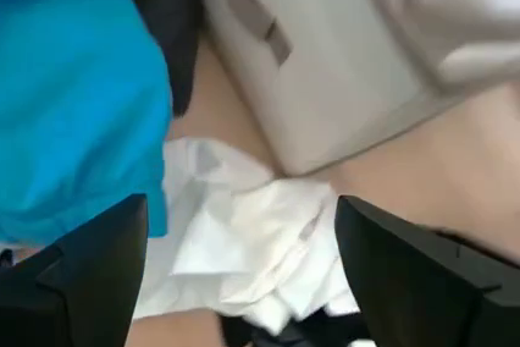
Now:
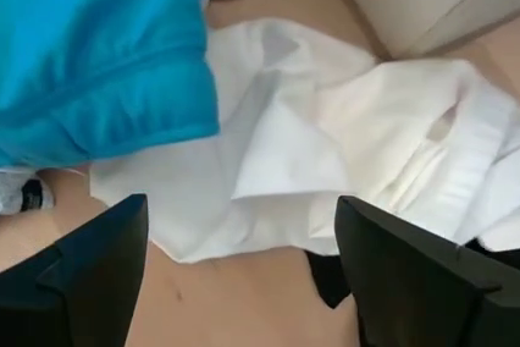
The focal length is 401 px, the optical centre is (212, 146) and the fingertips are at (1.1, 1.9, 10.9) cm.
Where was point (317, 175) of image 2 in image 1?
[227, 260]
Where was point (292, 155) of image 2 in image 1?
[212, 245]
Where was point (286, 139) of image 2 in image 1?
[209, 233]
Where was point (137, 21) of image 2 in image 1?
[122, 160]
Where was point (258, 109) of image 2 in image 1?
[191, 209]
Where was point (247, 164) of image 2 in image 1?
[182, 249]
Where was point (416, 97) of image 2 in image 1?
[295, 207]
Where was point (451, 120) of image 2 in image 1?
[314, 226]
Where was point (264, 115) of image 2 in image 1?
[196, 214]
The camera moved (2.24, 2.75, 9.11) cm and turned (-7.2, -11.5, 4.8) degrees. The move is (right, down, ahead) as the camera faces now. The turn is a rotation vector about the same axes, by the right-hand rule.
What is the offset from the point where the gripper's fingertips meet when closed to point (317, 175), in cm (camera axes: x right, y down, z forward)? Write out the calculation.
Same point in image 1: (227, 260)
Lens distortion: small
Corrected for the turn = (227, 260) rotated by (7.2, 11.5, -4.8) degrees = (315, 205)
Parallax in y = 205 − 175 = 30 px
Pixels from centre = 205 − 146 = 59 px
Depth = (focal length × move down − pixels from centre × move ahead) / parallax = (401 × 2.75 − 59 × 9.11) / 30 = (1102.75 − 537.49) / 30 = 565.26 / 30 = 18.8 cm
Right of the camera = (x − centre x) × depth / focal length = (317 − 212) × 18.8 / 401 = 4.9 cm
Down from the camera = (y − centre y) × depth / focal length = (175 − 146) × 18.8 / 401 = 1.4 cm
From the fingertips = (right, down, depth) − fingertips = (4.9, 1.4, 18.8) − (1.1, 1.9, 10.9) = (3.8, -0.5, 7.9) cm
Between the fingers? no
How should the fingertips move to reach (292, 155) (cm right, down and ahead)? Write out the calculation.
Same point in image 1: (212, 245)
Lens distortion: small
Corrected for the turn = (212, 245) rotated by (7.2, 11.5, -4.8) degrees = (299, 191)
Parallax in y = 191 − 155 = 36 px
Pixels from centre = 191 − 146 = 45 px
Depth = (focal length × move down − pixels from centre × move ahead) / parallax = (401 × 2.75 − 45 × 9.11) / 36 = (1102.75 − 409.95) / 36 = 692.8 / 36 = 19.2 cm
Right of the camera = (x − centre x) × depth / focal length = (292 − 212) × 19.2 / 401 = 3.8 cm
Down from the camera = (y − centre y) × depth / focal length = (155 − 146) × 19.2 / 401 = 0.4 cm
From the fingertips = (right, down, depth) − fingertips = (3.8, 0.4, 19.2) − (1.1, 1.9, 10.9) = (2.7, -1.5, 8.3) cm
Between the fingers? no
